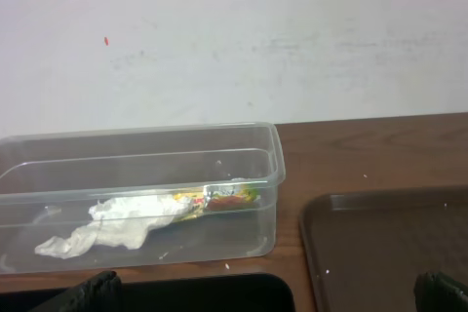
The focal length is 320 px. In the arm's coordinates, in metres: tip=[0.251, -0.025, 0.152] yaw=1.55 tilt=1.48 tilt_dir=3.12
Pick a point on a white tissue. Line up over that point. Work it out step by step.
White tissue: at (126, 215)
Where the gripper would land: below the image
Offset right in the image ~ -0.124 m
Offset up in the image ~ 0.152 m
Image right, in the arm's axes = (cos(yaw), sin(yaw)) = (cos(1.55), sin(1.55)) = (0.021, 1.000)
Image up, in the arm's axes = (-sin(yaw), cos(yaw)) = (-1.000, 0.021)
Move = offset right * image right + offset up * image up = -0.124 * (0.021, 1.000) + 0.152 * (-1.000, 0.021) = (-0.155, -0.121) m
New position = tip + move = (0.251, -0.025) + (-0.155, -0.121) = (0.096, -0.146) m
Distance to move = sqrt((-0.155)**2 + (-0.121)**2) = 0.197 m
Lined up already (within 0.02 m)? 0.197 >= 0.02, so no
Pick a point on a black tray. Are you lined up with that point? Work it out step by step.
Black tray: at (243, 301)
Where the gripper would land: below the image
Offset right in the image ~ -0.022 m
Offset up in the image ~ 0.106 m
Image right, in the arm's axes = (cos(yaw), sin(yaw)) = (cos(1.55), sin(1.55)) = (0.021, 1.000)
Image up, in the arm's axes = (-sin(yaw), cos(yaw)) = (-1.000, 0.021)
Move = offset right * image right + offset up * image up = -0.022 * (0.021, 1.000) + 0.106 * (-1.000, 0.021) = (-0.106, -0.020) m
New position = tip + move = (0.251, -0.025) + (-0.106, -0.020) = (0.145, -0.045) m
Distance to move = sqrt((-0.106)**2 + (-0.020)**2) = 0.108 m
Lined up (within 0.02 m)? 0.108 >= 0.02, so no
